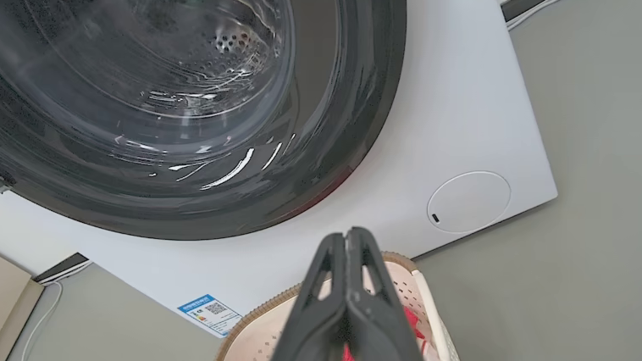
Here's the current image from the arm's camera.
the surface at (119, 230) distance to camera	19.8 in
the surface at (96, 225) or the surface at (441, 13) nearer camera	the surface at (441, 13)
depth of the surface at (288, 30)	15.3 in
